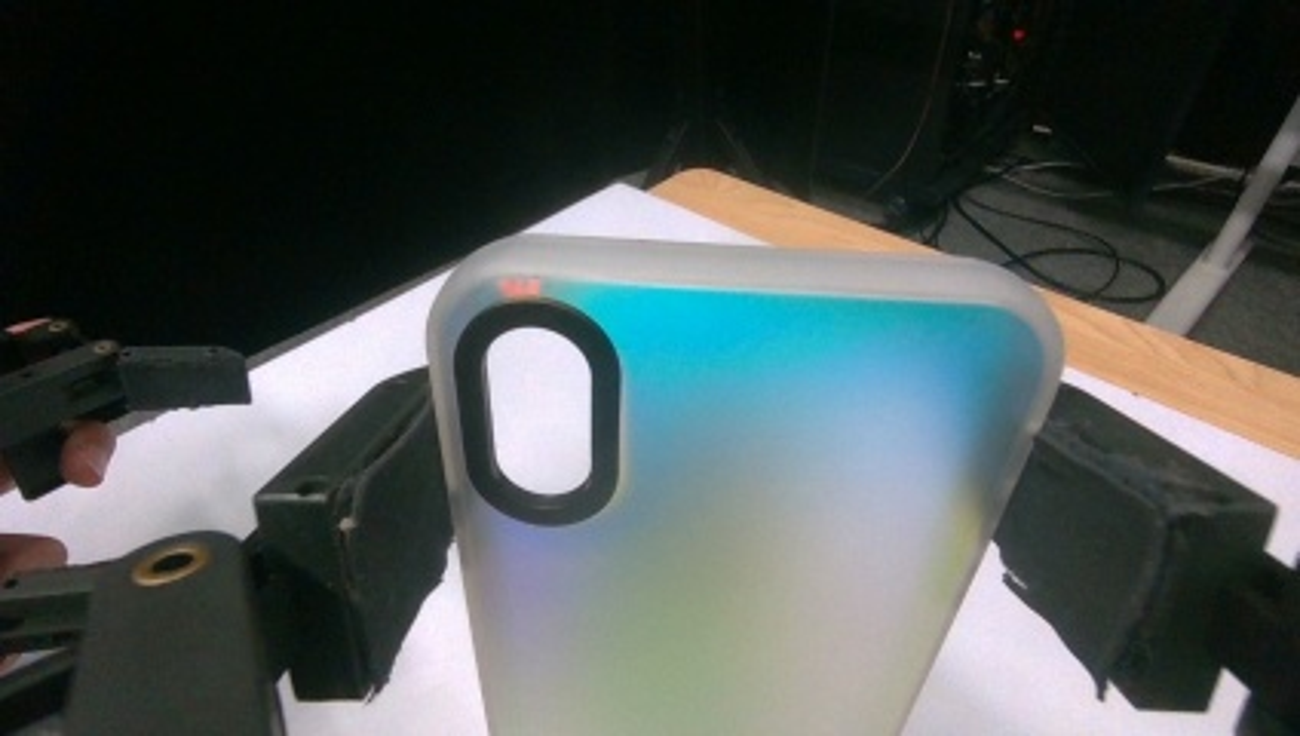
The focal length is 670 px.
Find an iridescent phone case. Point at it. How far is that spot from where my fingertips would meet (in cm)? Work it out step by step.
Where the fingertips would meet: pixel (701, 405), depth ≈ 11.2 cm
Iridescent phone case: pixel (715, 593), depth ≈ 8.5 cm
Ahead = object depth − fingertip depth = 8.5 − 11.2 = -2.7 cm
Right of the fingertips ≈ 0.0 cm
Down from the fingertips ≈ 2.2 cm
Straight-line distance = √(ahead² + right² + down²) = √((-2.7)² + 0.0² + 2.2²) = 3.5 cm
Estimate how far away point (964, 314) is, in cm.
6.7
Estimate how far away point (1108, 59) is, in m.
1.508
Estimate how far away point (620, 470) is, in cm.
7.6
